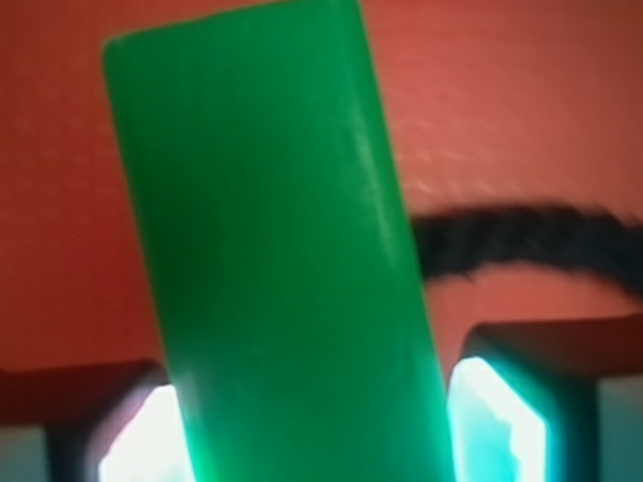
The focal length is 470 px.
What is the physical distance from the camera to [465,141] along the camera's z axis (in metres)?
0.122

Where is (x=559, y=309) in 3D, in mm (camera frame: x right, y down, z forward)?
(65, 19, 126)

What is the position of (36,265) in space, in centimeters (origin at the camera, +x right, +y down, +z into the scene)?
(-7.9, 0.7, 12.7)

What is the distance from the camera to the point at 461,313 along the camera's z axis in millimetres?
125

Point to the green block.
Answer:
(275,263)

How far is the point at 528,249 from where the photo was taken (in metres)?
0.123

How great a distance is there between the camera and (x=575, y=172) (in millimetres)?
122

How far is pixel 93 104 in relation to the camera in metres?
0.123

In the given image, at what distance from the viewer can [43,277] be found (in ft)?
0.419

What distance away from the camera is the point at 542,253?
12.3 centimetres

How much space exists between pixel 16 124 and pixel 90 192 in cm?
2.8

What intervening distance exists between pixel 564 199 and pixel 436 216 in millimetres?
35

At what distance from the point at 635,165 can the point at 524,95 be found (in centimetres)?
3.6

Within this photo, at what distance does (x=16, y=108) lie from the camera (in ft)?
0.404
